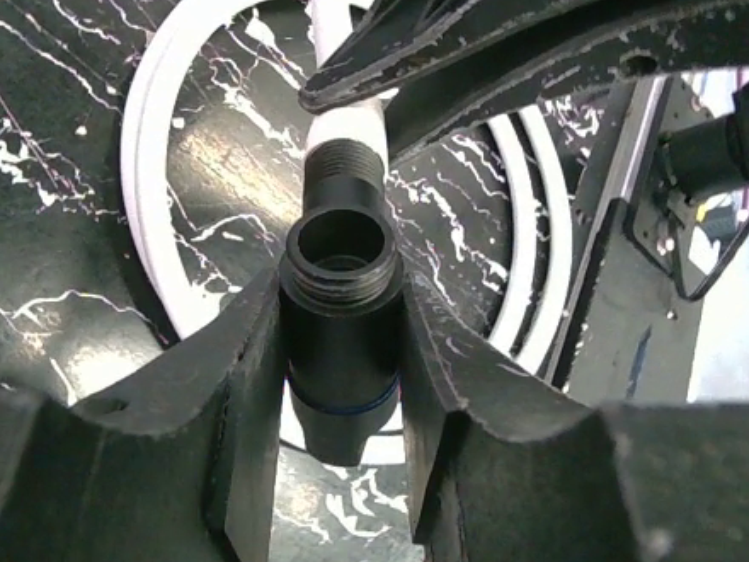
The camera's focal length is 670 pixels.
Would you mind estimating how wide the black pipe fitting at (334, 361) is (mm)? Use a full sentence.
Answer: The black pipe fitting at (334, 361) measures 22 millimetres across.
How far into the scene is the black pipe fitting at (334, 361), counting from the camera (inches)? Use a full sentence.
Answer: The z-distance from the camera to the black pipe fitting at (334, 361) is 4.9 inches.
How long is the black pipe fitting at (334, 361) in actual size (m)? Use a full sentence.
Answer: Physically, the black pipe fitting at (334, 361) is about 0.076 metres in length.
